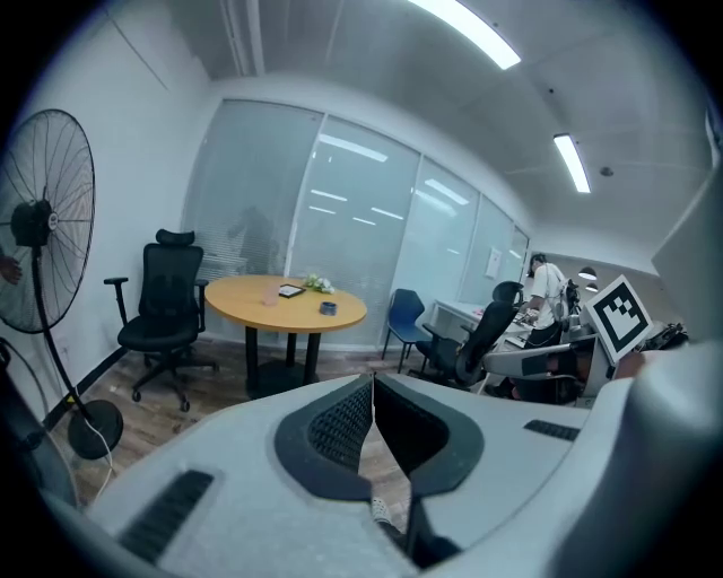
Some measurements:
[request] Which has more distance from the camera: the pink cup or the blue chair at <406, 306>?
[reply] The blue chair, I'd say.
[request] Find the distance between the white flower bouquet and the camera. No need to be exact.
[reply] Around 1308 mm.
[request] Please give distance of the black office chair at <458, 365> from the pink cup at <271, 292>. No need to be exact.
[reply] Approximately 1254 mm.
